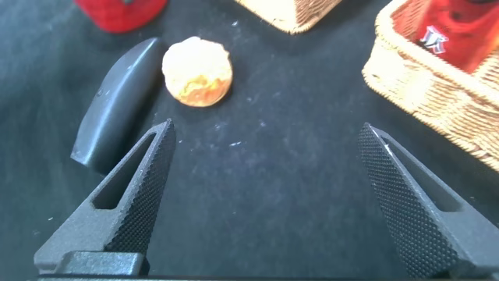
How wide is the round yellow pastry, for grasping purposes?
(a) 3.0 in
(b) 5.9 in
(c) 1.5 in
(a) 3.0 in
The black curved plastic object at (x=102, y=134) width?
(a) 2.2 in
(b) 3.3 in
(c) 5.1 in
(a) 2.2 in
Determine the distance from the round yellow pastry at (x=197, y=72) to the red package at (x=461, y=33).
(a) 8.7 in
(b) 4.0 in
(a) 8.7 in
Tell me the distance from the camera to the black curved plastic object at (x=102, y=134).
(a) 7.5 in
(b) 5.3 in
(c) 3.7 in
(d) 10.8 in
(d) 10.8 in
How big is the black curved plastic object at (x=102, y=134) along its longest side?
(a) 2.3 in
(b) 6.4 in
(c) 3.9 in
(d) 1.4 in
(b) 6.4 in
